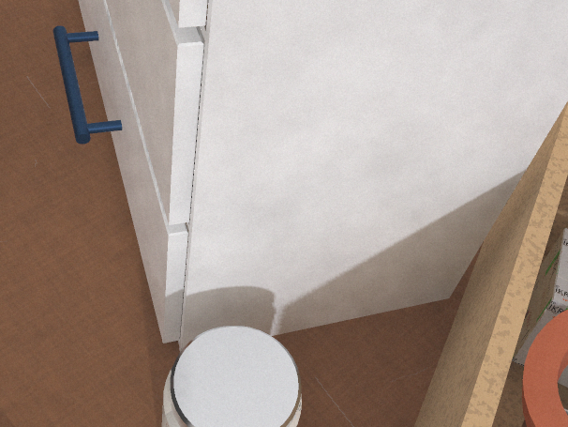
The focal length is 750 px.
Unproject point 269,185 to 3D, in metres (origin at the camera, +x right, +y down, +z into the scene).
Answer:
(-0.008, -0.016, 0.419)

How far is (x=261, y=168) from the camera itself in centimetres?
40.5

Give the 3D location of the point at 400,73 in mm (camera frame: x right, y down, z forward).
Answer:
(59, -70, 380)

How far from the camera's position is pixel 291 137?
392 mm

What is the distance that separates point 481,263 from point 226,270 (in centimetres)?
22.8

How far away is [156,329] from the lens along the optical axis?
55.6 centimetres

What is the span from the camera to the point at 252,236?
1.490 feet

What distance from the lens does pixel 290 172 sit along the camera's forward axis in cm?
41.5

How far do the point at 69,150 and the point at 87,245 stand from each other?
10.2 cm

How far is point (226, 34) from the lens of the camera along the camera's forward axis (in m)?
0.33

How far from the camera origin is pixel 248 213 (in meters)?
0.43

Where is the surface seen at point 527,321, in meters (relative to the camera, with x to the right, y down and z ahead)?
(0.183, 0.081, 0.564)

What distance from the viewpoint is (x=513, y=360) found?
55.6cm

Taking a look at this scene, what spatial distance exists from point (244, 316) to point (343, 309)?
0.272ft

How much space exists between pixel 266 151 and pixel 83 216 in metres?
0.27

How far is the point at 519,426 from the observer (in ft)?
1.80
